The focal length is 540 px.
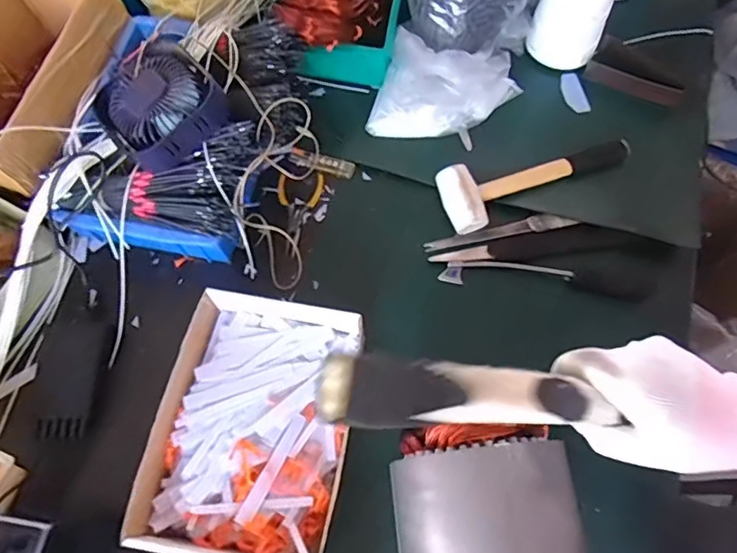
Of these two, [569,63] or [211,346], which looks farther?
[569,63]

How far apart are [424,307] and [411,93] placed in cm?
28.2

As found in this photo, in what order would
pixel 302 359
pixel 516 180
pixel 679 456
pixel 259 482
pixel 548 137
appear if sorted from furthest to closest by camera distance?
pixel 548 137 > pixel 516 180 > pixel 302 359 > pixel 259 482 > pixel 679 456

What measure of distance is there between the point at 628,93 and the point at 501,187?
0.842 feet

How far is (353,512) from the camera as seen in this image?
55.6 centimetres

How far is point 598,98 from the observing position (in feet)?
2.432

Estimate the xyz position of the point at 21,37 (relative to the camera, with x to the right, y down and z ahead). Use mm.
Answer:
(-467, -323, 743)

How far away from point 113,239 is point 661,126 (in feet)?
2.452

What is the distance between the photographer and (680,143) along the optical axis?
2.523 feet

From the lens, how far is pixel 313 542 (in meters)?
0.528

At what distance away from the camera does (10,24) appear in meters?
0.721

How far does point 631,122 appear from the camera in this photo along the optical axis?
2.478ft

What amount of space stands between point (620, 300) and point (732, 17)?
70.2cm

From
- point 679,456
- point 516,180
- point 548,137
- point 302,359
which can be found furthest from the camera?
point 548,137

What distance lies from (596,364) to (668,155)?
0.554 metres

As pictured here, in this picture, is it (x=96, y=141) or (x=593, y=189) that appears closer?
(x=96, y=141)

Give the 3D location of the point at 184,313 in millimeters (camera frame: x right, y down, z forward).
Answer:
(-222, 44, 667)

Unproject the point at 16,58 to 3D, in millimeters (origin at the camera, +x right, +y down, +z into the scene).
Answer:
(-472, -294, 740)

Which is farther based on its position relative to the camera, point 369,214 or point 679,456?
point 369,214

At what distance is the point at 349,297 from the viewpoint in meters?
0.660

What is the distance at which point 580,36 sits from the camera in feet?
2.368

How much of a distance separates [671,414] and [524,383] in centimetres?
11.7

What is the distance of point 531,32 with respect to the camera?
2.434 ft
